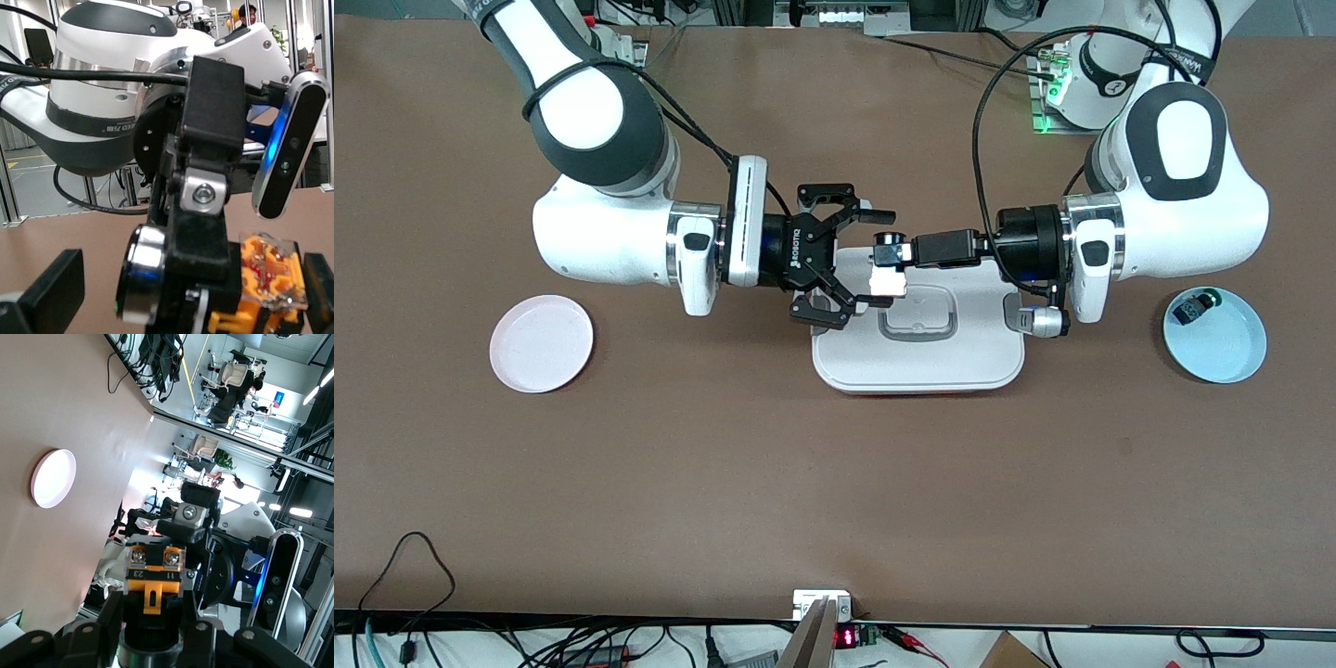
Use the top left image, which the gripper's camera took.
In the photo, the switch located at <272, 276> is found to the right of the gripper.
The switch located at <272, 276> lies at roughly 14.4 centimeters from the camera.
